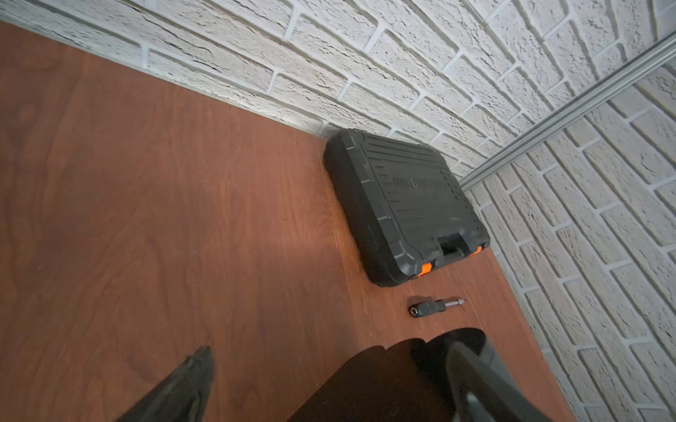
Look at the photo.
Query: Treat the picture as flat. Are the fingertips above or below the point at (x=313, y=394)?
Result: above
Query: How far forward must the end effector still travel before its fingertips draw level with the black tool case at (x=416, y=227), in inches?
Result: about 11 in
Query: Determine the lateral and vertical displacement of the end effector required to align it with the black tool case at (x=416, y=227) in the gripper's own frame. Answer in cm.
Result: 14 cm to the right / 10 cm down
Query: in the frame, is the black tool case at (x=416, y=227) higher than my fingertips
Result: yes
